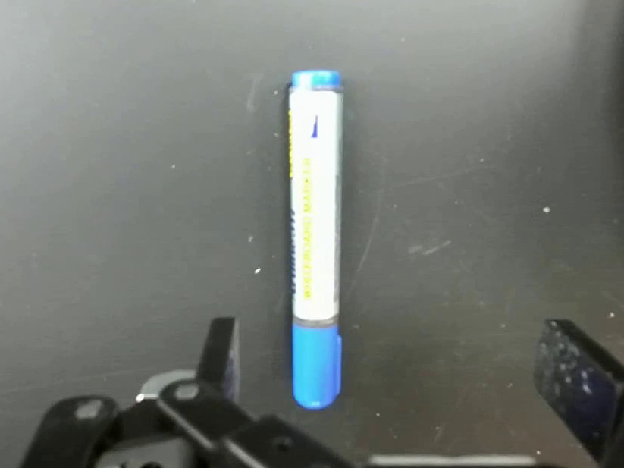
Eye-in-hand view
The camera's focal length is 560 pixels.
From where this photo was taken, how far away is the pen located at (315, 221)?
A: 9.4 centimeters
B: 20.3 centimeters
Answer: B: 20.3 centimeters
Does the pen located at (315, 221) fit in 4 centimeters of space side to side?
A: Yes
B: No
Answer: A: Yes
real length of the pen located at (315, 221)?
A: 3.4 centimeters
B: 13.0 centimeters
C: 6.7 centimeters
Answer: B: 13.0 centimeters
